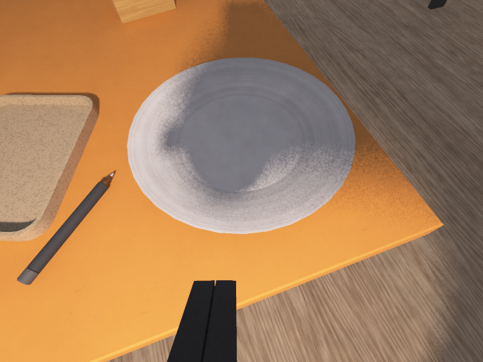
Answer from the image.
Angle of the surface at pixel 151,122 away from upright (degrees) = 66
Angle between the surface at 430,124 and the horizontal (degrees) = 0
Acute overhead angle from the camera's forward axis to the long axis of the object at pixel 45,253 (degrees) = 27
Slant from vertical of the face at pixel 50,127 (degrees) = 90
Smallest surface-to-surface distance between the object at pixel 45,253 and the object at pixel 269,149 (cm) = 2.8
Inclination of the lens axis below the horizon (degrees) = 59
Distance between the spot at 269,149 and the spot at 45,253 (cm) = 22.8
